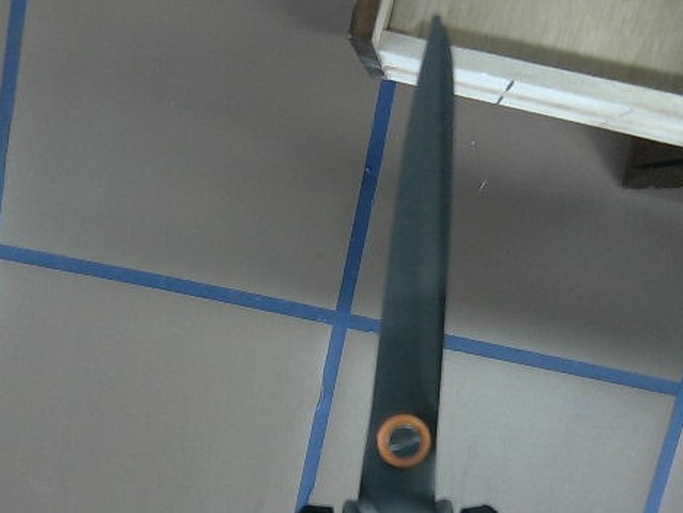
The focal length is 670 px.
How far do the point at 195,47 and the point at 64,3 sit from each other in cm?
8.7

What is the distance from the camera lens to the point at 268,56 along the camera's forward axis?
1.427ft

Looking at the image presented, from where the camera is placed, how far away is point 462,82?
1.101 feet

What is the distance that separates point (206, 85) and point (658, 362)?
1.151ft

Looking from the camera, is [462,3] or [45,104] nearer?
[462,3]

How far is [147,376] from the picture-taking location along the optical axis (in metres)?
0.46

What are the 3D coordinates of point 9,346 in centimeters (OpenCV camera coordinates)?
(-22.7, 6.1, 45.8)

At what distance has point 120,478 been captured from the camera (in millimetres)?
466

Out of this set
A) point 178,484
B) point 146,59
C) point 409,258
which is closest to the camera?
point 409,258

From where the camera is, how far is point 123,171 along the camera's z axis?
17.50 inches

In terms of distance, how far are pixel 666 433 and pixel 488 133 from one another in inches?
9.39

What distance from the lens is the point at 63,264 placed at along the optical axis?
17.76 inches

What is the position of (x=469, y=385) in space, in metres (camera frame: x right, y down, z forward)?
(0.087, 0.088, 0.454)

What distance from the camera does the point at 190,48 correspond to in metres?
0.44

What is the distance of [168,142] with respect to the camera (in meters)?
0.44

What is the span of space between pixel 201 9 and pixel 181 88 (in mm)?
50

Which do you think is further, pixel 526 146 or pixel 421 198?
pixel 526 146

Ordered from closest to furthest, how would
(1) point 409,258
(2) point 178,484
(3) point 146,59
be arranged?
(1) point 409,258
(3) point 146,59
(2) point 178,484

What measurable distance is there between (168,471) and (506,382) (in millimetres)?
242

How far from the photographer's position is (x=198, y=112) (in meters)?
0.44

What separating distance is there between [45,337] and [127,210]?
105mm

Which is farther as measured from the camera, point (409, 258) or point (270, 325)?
point (270, 325)

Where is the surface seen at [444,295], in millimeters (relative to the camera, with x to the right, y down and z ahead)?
(21, 8, 136)
